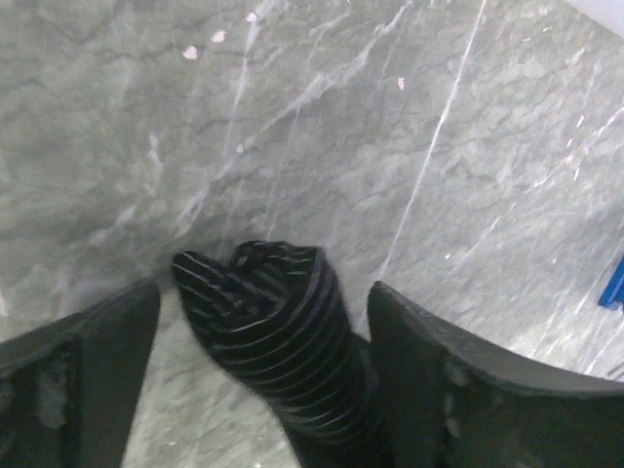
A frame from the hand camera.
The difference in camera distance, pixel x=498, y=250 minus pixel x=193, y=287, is 5.4 inches.
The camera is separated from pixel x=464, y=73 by 8.0 inches.
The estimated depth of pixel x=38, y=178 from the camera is 4.6 inches.
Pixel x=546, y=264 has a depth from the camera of 12.9 inches.
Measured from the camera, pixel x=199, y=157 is 5.6 inches away.
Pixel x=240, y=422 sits 7.8 inches from the camera.
